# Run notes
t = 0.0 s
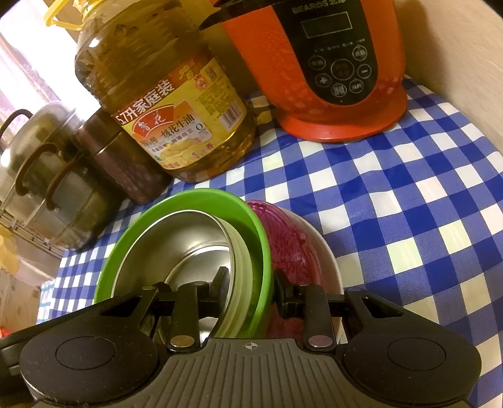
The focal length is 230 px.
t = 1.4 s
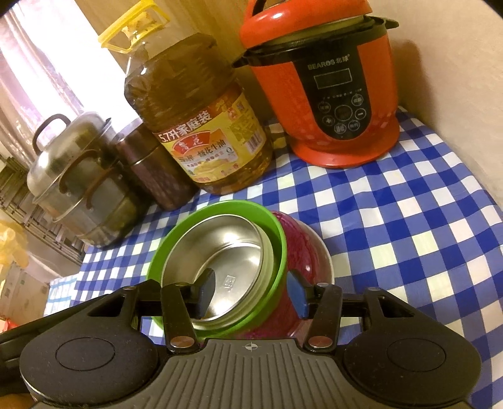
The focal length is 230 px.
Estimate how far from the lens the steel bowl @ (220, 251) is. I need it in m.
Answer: around 0.268 meters
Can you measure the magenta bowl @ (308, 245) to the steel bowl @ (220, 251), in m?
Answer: around 0.101 meters
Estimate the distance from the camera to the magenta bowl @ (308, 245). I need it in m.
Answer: around 0.228 meters
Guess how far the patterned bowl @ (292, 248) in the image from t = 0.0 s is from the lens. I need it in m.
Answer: around 0.162 meters
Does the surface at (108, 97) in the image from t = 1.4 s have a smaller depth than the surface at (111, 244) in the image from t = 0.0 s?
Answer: nope
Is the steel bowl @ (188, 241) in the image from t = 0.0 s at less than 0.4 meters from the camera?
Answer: yep
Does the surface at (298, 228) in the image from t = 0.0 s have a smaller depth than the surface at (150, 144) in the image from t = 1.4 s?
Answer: yep
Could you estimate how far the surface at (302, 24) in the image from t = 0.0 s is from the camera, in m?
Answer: around 0.148 meters
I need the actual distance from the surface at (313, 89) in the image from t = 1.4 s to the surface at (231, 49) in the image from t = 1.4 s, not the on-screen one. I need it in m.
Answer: around 0.247 meters
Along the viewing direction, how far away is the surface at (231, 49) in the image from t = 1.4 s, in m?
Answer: around 0.374 meters
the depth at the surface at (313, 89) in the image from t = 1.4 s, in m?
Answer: around 0.244 meters
